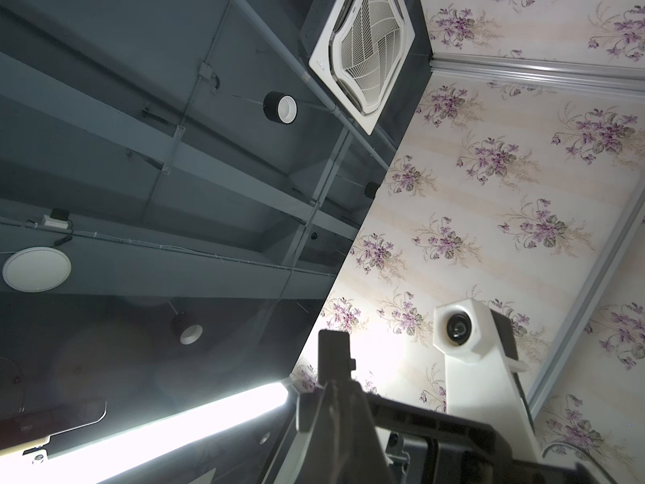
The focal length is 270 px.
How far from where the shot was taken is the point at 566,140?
1.931 ft

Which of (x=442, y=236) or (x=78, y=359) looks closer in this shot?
(x=442, y=236)

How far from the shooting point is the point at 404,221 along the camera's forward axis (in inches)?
29.90

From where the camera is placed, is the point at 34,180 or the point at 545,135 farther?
the point at 34,180

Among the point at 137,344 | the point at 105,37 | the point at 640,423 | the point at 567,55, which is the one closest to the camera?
the point at 640,423

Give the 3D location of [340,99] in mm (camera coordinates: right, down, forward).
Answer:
(136, -967, 1960)

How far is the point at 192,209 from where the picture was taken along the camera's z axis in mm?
2164

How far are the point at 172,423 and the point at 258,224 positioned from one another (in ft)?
6.912

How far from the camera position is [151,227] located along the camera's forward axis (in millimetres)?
2035

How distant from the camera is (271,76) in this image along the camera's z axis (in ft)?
6.964

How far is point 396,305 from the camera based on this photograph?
0.729 m

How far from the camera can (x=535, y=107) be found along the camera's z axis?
2.069 ft

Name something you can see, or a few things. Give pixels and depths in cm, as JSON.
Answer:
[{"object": "small flat dark-grey plate", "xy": [333, 355], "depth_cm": 10.5}]

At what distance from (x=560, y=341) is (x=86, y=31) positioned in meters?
2.248

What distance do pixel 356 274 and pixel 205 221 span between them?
1820 millimetres

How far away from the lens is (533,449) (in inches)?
4.94

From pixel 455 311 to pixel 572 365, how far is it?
1.888 ft

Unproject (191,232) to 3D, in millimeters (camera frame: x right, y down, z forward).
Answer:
(-1044, -69, 2235)
